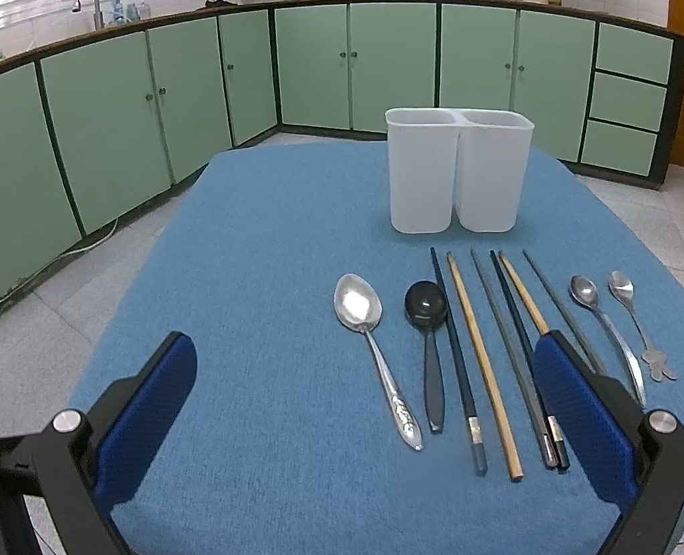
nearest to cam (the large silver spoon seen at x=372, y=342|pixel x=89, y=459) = Pixel x=89, y=459.
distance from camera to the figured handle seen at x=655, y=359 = 26.5 cm.
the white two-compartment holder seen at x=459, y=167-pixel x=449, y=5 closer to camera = The white two-compartment holder seen at x=459, y=167.
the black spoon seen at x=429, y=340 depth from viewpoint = 31.3 cm.
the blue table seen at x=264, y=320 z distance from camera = 34.7 cm.
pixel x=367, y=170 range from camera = 58.0 cm.
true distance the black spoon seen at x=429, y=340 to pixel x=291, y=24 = 214.8 cm.
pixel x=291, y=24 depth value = 189.9 cm.
